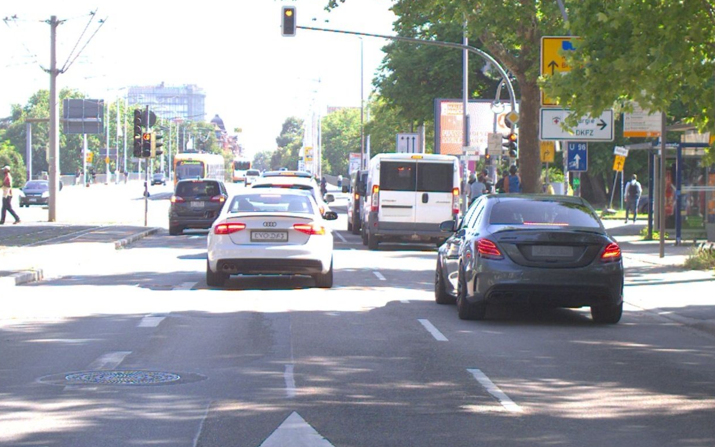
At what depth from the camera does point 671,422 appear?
1290cm

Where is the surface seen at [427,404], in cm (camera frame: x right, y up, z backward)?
(47, -122, -1346)

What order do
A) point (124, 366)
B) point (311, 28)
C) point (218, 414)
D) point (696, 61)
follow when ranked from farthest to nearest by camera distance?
point (311, 28), point (696, 61), point (124, 366), point (218, 414)

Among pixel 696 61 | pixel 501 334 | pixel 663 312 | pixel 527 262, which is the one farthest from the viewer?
pixel 696 61

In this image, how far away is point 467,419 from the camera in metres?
12.7

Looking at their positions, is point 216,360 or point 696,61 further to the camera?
point 696,61

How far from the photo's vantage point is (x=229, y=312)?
22376 millimetres

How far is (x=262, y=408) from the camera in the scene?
12.9 m

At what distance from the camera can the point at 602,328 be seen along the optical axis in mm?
20899

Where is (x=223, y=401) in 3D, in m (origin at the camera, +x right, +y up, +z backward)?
(-0.90, -1.19, -13.29)

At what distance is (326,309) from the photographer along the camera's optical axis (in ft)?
74.9

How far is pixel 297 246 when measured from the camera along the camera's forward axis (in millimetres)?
27135

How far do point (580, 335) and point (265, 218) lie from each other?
821 centimetres

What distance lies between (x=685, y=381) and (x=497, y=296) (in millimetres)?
6266

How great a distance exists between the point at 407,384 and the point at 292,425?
8.90ft

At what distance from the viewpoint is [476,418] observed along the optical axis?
1275 cm

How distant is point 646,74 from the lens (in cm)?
3340

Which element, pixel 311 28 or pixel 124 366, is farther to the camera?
pixel 311 28

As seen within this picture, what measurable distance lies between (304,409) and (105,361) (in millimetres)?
3730

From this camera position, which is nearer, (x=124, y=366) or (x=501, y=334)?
(x=124, y=366)

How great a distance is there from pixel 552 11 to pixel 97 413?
1867 inches

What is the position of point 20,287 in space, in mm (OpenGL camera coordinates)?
(-4762, -895, -27973)

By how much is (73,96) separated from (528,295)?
50.4 meters
